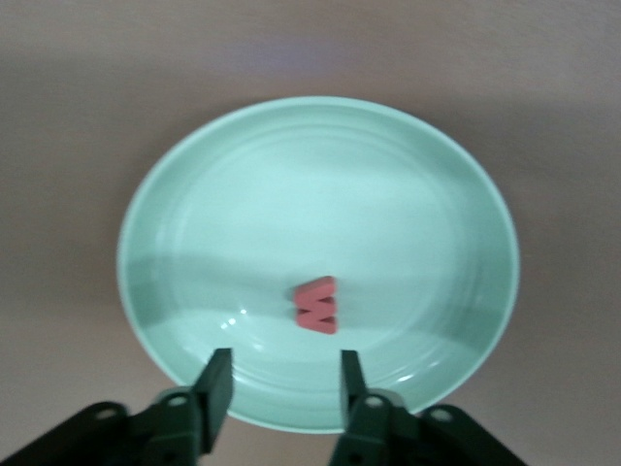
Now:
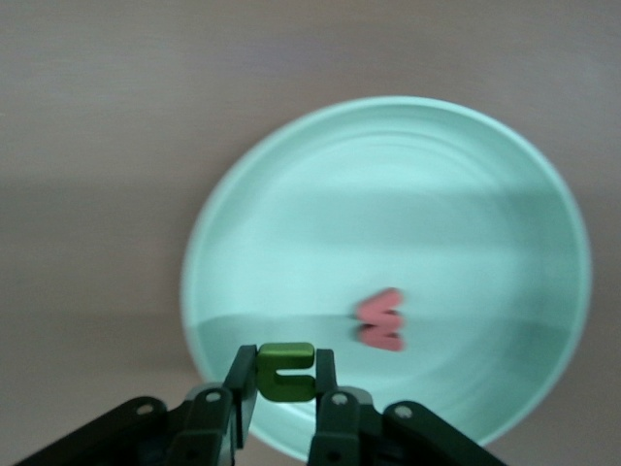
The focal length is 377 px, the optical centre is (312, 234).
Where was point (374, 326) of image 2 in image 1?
[308, 311]
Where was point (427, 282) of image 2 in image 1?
[363, 271]
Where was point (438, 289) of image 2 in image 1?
[374, 277]
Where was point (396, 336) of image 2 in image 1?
[331, 321]
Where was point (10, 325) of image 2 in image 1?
out of view
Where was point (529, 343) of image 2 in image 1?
[460, 331]
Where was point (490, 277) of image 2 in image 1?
[427, 267]
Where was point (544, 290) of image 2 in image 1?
[479, 284]
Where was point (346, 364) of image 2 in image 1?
[283, 343]
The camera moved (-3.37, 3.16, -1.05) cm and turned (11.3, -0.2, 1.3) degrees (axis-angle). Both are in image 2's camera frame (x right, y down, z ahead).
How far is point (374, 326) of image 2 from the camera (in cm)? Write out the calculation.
Same point in image 1: (308, 311)
Lens distortion: small
Corrected for the turn = (308, 311) rotated by (-11.3, 0.2, -1.3) degrees = (312, 393)
Parallax in y = 393 - 326 = 67 px
Pixels from centre = 393 - 234 = 159 px
Depth = (focal length * move down - pixels from centre * move ahead) / parallax = (377 * 3.16 - 159 * (-1.05)) / 67 = (1191.32 - (-166.95)) / 67 = 1358.27 / 67 = 20.3 cm
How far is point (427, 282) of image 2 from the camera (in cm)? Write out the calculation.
Same point in image 1: (363, 271)
Lens distortion: small
Corrected for the turn = (363, 271) rotated by (-11.3, 0.2, -1.3) degrees = (368, 347)
Parallax in y = 347 - 282 = 65 px
Pixels from centre = 347 - 234 = 113 px
Depth = (focal length * move down - pixels from centre * move ahead) / parallax = (377 * 3.16 - 113 * (-1.05)) / 65 = (1191.32 - (-118.65)) / 65 = 1309.97 / 65 = 20.2 cm
